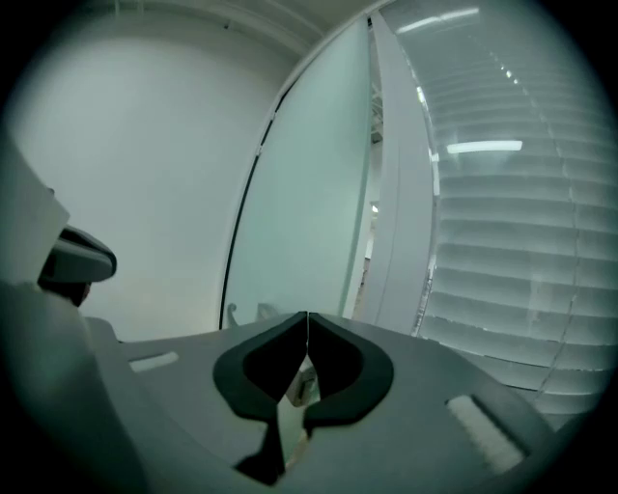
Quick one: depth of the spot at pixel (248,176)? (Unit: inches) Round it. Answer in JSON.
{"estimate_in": 33}
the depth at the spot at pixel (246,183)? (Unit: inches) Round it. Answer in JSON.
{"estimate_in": 33}
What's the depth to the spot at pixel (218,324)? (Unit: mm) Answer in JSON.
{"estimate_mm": 763}
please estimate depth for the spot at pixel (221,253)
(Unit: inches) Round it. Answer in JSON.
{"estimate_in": 32}
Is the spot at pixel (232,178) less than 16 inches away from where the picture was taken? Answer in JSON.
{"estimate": false}
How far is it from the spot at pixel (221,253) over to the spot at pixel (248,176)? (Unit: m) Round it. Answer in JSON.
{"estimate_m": 0.52}
